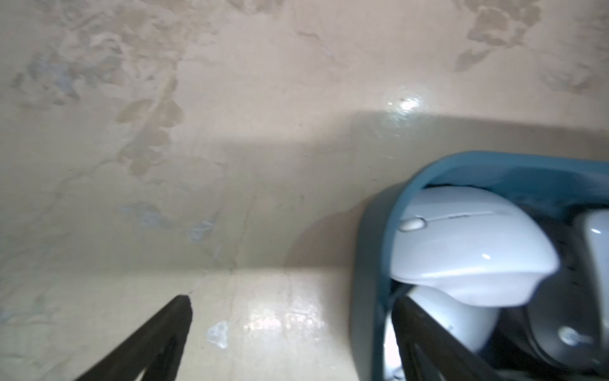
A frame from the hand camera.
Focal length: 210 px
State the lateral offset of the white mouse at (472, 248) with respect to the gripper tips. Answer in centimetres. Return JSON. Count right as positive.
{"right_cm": 8.7}

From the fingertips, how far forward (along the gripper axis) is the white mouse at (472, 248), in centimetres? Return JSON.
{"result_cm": 1.8}

